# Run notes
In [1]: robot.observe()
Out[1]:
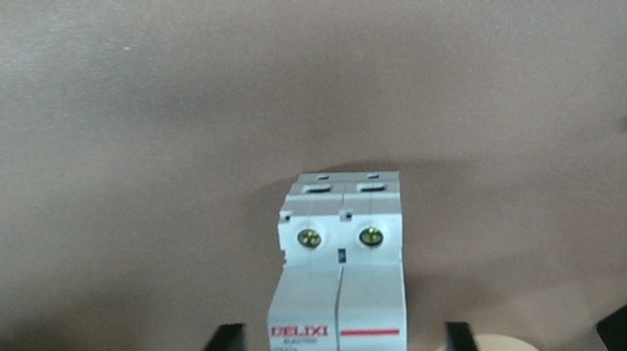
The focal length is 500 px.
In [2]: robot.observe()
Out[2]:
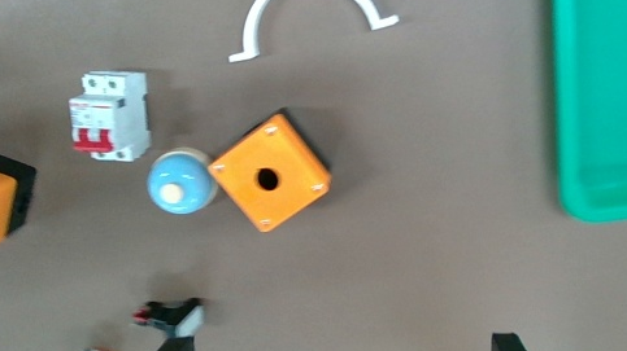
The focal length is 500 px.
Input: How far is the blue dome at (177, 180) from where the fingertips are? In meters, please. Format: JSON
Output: {"value_m": 0.347}
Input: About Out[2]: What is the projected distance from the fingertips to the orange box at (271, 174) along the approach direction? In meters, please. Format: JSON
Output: {"value_m": 0.288}
